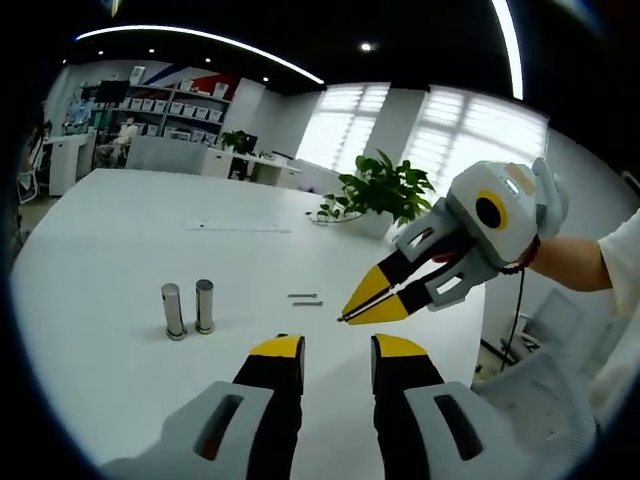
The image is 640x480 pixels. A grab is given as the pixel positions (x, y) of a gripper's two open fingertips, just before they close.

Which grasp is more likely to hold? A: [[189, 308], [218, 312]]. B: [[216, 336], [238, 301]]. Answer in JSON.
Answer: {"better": "A", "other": "misses"}

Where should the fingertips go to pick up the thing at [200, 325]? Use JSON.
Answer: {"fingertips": [[186, 304], [222, 307]]}

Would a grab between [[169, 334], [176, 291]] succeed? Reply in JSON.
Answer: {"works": true}

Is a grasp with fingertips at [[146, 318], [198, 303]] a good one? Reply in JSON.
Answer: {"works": false, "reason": "blocked"}

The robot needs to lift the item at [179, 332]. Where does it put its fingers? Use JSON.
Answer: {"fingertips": [[155, 312], [190, 310]]}

